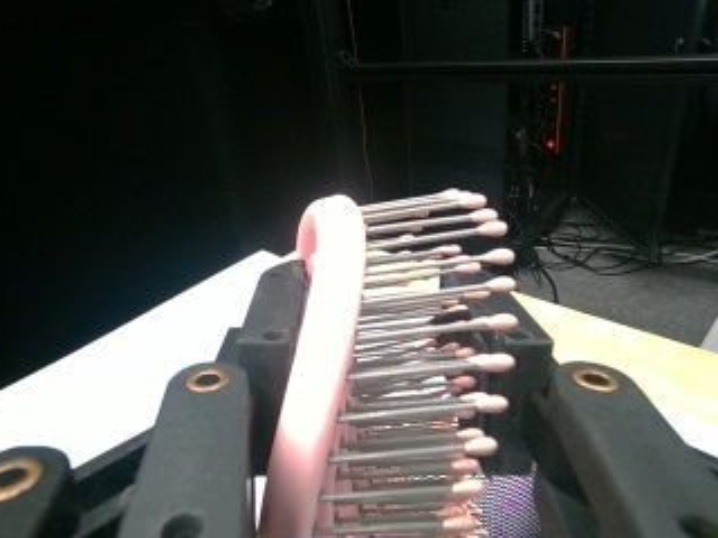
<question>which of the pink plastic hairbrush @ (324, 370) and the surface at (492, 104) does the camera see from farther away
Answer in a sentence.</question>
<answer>The more distant is the surface at (492, 104).</answer>
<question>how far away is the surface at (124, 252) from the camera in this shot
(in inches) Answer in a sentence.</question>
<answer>The surface at (124, 252) sits about 45.2 inches away.</answer>
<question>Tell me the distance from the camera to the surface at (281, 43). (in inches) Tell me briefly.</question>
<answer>Close to 50.9 inches.</answer>
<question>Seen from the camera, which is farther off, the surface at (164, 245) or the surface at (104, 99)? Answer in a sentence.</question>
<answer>It would be the surface at (164, 245).</answer>
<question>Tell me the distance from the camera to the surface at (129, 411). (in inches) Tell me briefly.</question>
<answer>Approximately 14.5 inches.</answer>
